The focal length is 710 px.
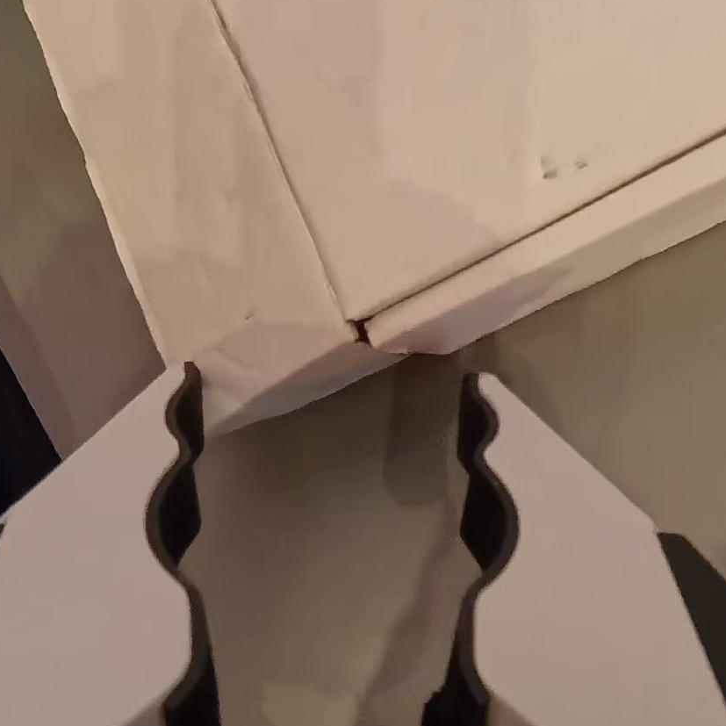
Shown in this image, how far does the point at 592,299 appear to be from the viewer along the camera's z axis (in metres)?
0.168

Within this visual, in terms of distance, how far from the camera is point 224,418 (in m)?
0.149

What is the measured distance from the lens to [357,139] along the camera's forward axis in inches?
5.21

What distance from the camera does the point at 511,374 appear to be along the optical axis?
173 mm

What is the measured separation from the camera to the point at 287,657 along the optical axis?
0.190 m

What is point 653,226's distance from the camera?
0.124 meters

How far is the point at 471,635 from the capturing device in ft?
0.244
